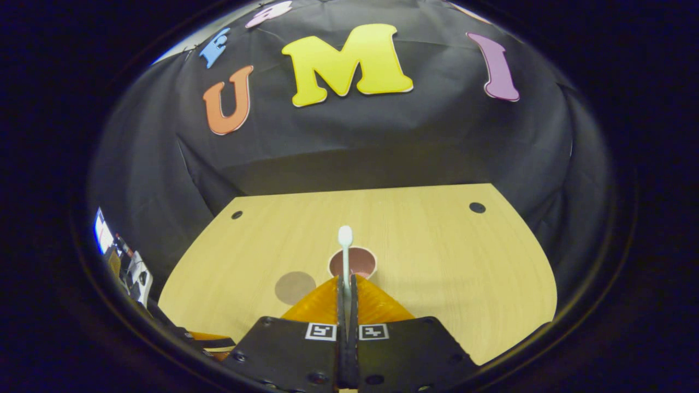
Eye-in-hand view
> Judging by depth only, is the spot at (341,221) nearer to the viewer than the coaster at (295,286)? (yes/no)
No.
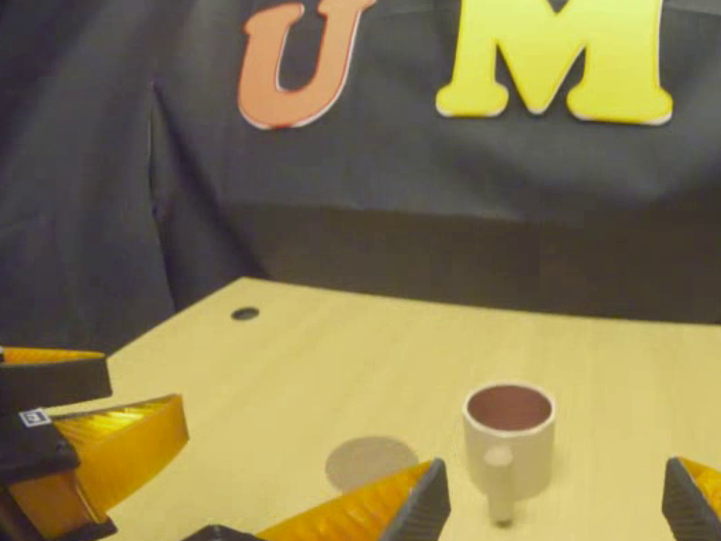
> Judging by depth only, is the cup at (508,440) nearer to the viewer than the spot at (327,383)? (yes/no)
Yes.
